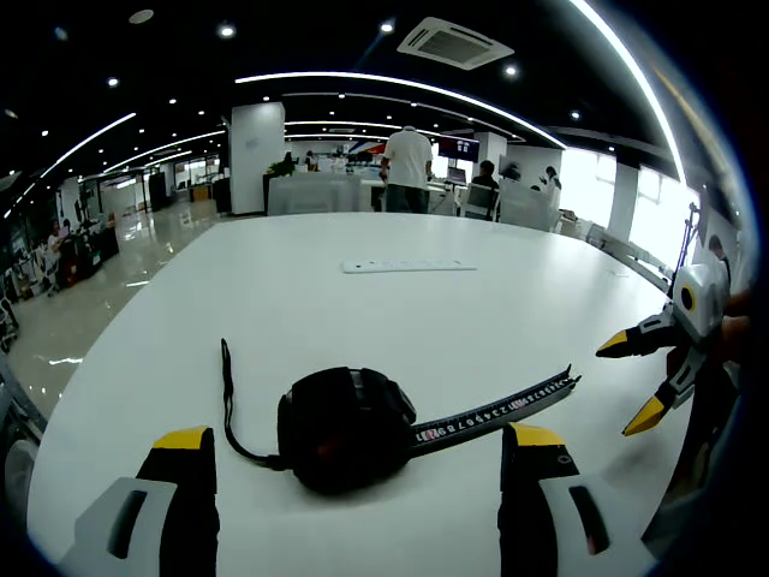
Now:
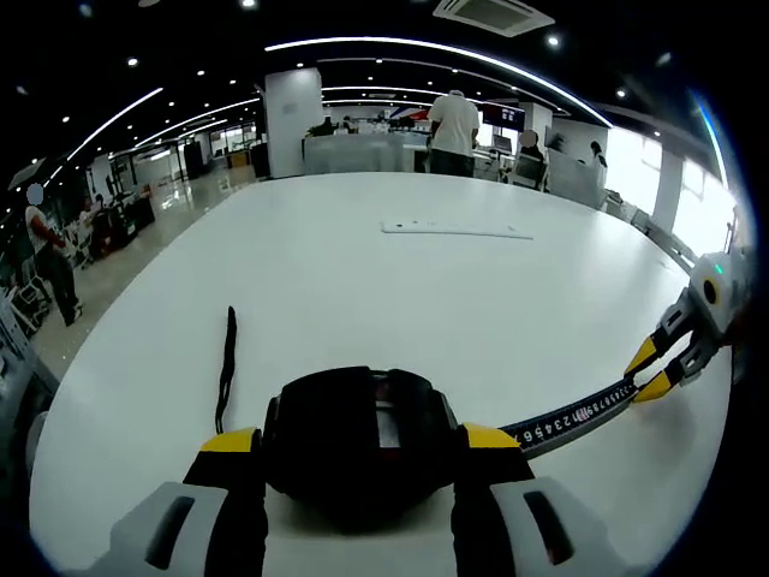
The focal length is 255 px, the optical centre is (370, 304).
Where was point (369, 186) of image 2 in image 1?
[329, 228]
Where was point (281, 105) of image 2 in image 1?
[245, 139]
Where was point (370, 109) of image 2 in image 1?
[330, 144]
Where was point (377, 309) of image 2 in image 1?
[344, 337]
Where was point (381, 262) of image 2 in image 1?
[344, 299]
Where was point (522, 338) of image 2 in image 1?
[463, 352]
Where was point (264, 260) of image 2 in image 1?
[244, 298]
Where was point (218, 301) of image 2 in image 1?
[207, 333]
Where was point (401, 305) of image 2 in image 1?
[363, 333]
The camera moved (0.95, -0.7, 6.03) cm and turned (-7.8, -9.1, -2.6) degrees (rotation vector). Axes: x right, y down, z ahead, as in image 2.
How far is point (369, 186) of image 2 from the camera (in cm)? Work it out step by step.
Match in image 1: (329, 228)
Lens distortion: too large to triangulate
Depth ≈ 64.9 cm
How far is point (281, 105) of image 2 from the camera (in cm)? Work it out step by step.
Match in image 1: (245, 139)
Lens distortion: too large to triangulate
Depth ≈ 370.6 cm
